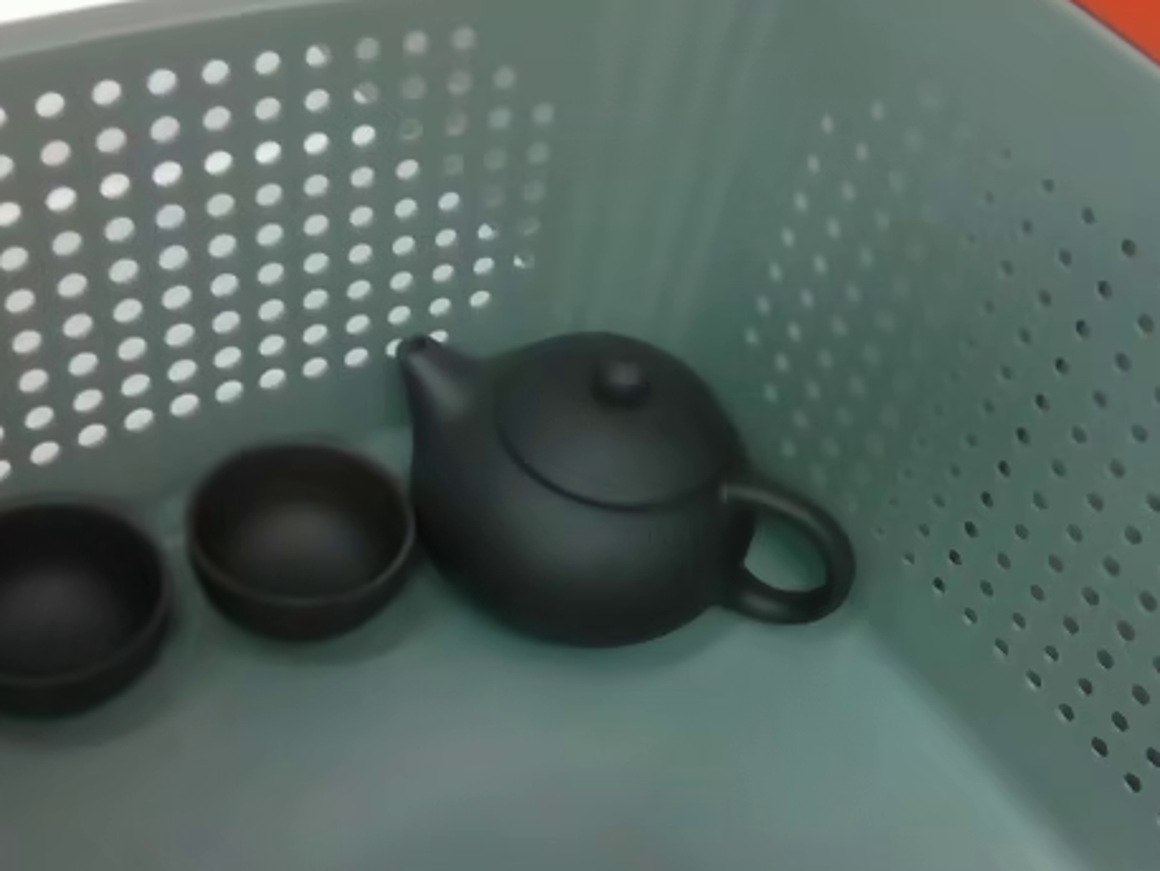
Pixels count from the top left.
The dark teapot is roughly 8 cm across.
